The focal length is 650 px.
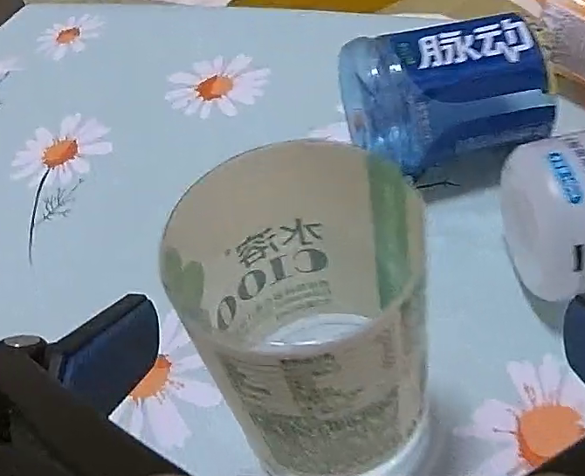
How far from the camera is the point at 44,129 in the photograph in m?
0.357

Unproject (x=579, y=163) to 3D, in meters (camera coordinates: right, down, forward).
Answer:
(0.097, -0.024, 0.204)

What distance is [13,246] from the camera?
30.1 centimetres

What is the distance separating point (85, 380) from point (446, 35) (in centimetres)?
21.4

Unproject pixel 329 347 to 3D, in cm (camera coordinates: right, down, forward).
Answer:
(0.7, 2.2, 13.1)

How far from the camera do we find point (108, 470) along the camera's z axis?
0.214 feet

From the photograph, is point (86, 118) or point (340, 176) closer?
point (340, 176)

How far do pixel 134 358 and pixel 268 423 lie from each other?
1.85 inches

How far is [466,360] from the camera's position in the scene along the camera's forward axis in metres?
0.230

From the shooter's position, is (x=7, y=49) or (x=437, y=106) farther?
(x=7, y=49)

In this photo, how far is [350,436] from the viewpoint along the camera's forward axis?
160mm

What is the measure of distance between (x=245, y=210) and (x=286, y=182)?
0.043ft

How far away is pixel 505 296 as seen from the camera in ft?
0.804

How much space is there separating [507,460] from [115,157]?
9.45 inches

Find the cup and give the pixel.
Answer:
(313, 310)

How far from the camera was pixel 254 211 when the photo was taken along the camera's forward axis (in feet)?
0.567

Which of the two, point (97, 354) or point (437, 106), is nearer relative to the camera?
point (97, 354)

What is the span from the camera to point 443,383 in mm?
226
